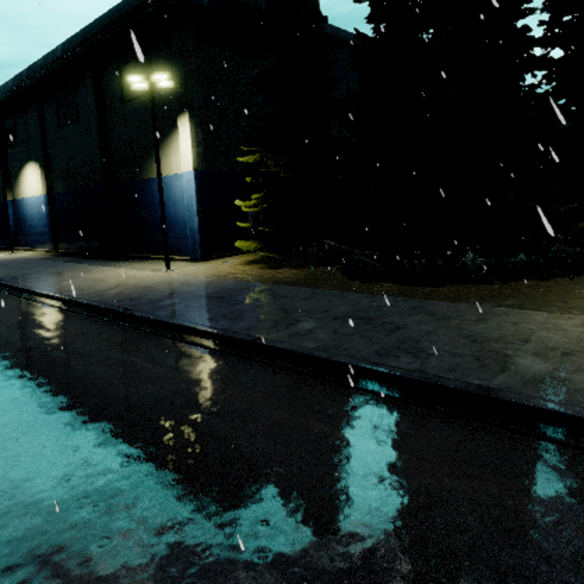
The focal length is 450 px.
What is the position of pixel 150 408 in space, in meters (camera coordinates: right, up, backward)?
(-2.56, -2.04, -8.02)

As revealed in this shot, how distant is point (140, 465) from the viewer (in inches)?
251

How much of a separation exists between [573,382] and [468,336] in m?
2.51

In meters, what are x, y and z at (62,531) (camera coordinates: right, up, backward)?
(-2.63, -2.68, -5.17)

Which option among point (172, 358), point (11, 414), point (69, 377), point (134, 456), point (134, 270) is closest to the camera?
point (134, 456)

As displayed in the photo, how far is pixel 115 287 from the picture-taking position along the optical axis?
18266mm

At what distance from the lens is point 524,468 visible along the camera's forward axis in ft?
20.4

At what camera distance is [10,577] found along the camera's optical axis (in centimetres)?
456

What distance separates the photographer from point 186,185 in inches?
961

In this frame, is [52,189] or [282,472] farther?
[52,189]

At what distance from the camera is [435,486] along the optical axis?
232 inches

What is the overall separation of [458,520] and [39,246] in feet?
144

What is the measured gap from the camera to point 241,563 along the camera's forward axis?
4771mm

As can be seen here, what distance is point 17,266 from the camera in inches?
1088

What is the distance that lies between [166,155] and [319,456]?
76.4ft

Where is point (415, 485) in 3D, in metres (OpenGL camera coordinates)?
(1.42, -2.26, -5.92)

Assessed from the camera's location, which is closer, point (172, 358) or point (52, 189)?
point (172, 358)

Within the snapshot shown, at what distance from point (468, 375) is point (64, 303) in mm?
14347

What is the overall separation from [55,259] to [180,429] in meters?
29.8

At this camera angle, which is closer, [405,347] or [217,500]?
[217,500]

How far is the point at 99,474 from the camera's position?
6189mm

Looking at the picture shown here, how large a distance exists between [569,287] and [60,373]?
14511mm

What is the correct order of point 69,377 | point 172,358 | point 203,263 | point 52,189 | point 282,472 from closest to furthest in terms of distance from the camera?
point 282,472 < point 69,377 < point 172,358 < point 203,263 < point 52,189
